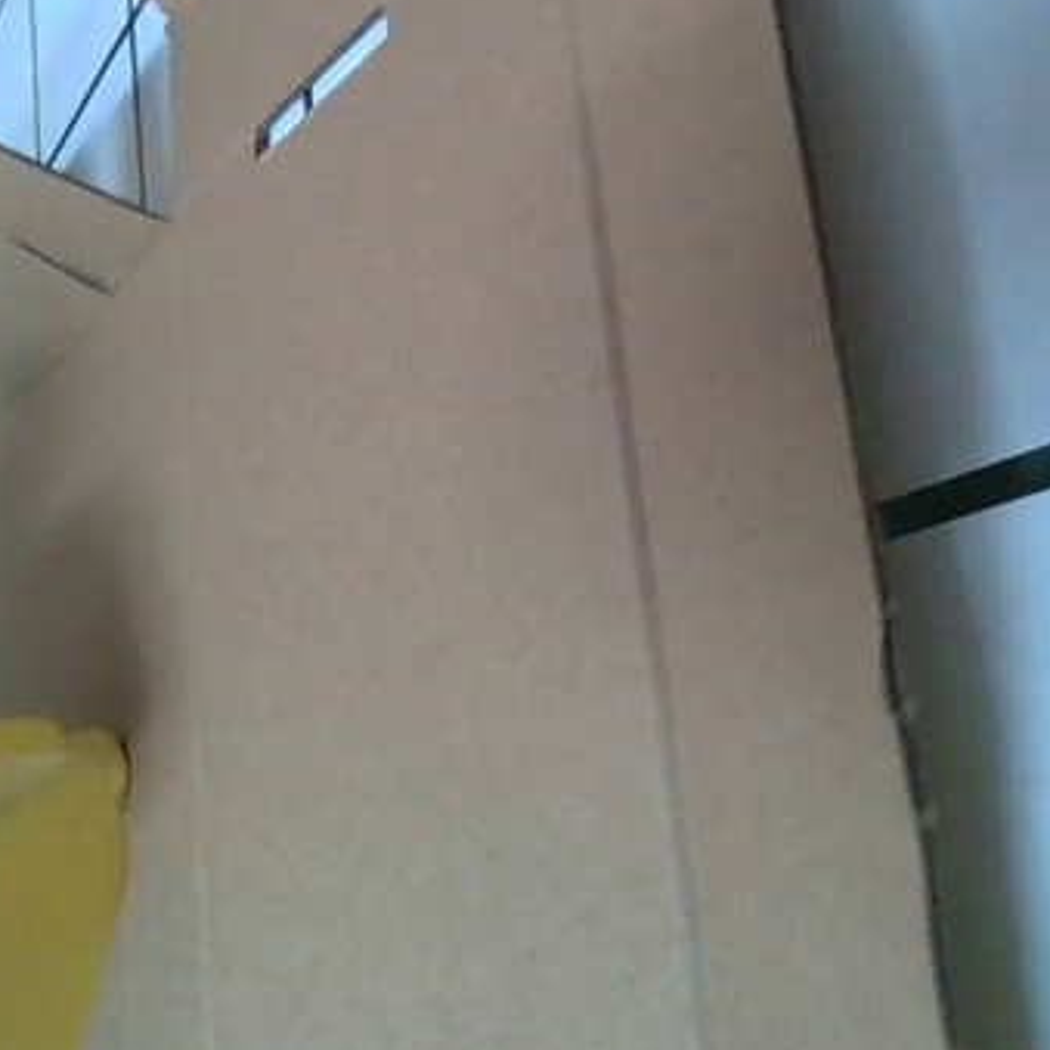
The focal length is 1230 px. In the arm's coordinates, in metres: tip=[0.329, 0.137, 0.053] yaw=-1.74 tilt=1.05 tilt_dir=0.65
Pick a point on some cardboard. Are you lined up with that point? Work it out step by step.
Cardboard: at (428, 503)
Spot straight below the gripper: (983, 753)
Gap right in the image ≈ -0.104 m
Gap up in the image ≈ 0.030 m
Image right, in the arm's axes = (cos(yaw), sin(yaw)) = (cos(-1.74), sin(-1.74)) = (-0.168, -0.986)
Image up, in the arm's axes = (-sin(yaw), cos(yaw)) = (0.986, -0.168)
Move = gap right * image right + gap up * image up = -0.104 * (-0.168, -0.986) + 0.030 * (0.986, -0.168) = (0.047, 0.098) m
Goal = tip + move = (0.329, 0.137) + (0.047, 0.098) = (0.376, 0.235) m
Distance to move = sqrt(0.047^2 + 0.098^2) = 0.109 m
Lined up (within 0.02 m)? 0.109 >= 0.02, so no
